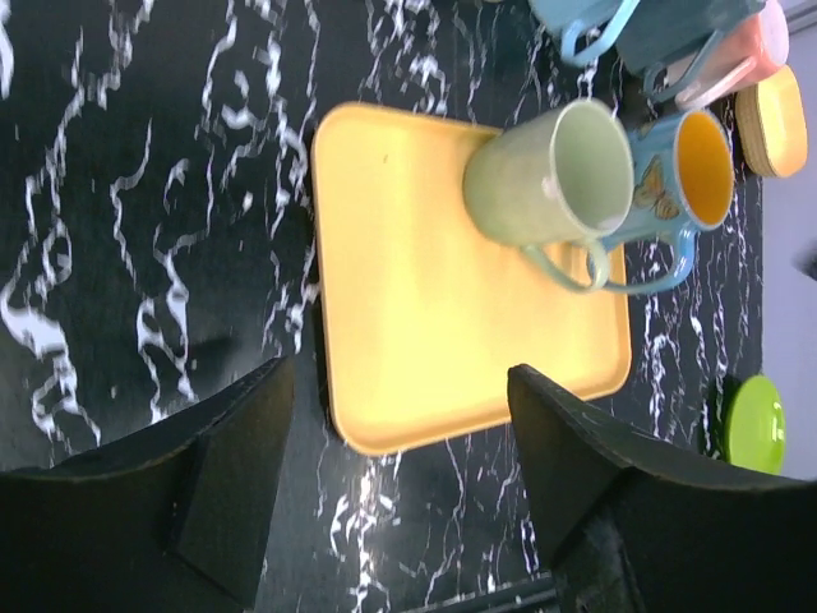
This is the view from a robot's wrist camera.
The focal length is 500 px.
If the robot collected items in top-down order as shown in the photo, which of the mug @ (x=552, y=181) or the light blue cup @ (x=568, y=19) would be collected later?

the mug

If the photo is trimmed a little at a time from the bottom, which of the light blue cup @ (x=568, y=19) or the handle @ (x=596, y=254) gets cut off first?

the handle

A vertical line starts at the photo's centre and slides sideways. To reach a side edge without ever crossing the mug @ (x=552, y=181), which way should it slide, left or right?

left

